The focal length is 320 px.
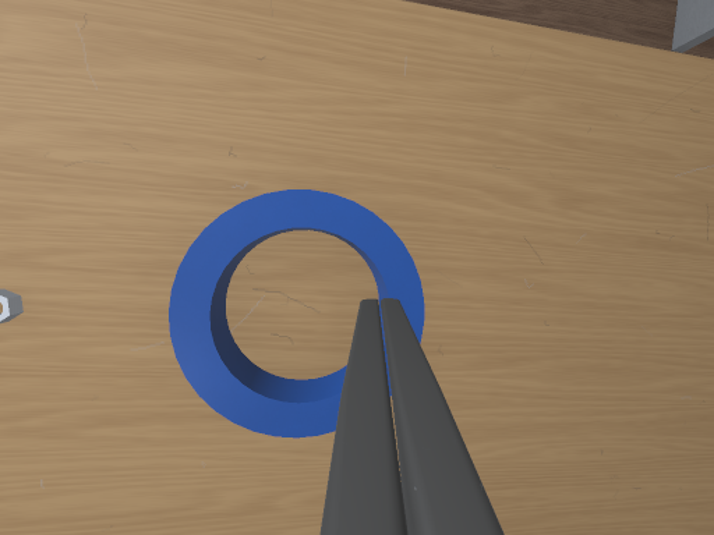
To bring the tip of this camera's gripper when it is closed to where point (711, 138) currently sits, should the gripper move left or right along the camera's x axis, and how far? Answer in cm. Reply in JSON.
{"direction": "right", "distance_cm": 19.8}

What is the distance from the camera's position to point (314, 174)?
0.509 ft

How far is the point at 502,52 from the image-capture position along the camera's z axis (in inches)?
6.45

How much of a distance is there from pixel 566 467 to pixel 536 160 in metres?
0.179

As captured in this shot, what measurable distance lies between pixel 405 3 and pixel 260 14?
0.070m

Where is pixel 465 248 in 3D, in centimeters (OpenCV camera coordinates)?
(5.8, -1.0, 16.9)

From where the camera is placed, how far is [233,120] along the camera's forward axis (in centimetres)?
14.8

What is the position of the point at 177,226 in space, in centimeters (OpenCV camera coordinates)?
(-8.4, -1.9, 14.8)

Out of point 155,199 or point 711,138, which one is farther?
point 711,138

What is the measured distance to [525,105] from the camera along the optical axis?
6.60 inches

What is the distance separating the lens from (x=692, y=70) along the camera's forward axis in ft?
0.591

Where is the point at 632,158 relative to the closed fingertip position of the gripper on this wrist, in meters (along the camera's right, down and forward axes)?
(0.146, -0.077, 0.046)

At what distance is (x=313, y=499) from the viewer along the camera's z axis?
0.548 feet

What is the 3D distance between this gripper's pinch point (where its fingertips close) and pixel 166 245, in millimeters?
103

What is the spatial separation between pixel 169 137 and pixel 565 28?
155.4cm

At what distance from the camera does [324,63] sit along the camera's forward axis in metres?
0.152

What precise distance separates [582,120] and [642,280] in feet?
0.326

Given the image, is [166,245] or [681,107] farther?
[681,107]

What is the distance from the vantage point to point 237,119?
0.487 ft

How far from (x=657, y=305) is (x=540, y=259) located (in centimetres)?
8.3

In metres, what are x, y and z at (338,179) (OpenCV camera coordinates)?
(-0.009, -0.044, 0.157)

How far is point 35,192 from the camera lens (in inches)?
5.47

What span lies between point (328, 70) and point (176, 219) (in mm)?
101

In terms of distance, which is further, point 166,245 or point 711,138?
point 711,138
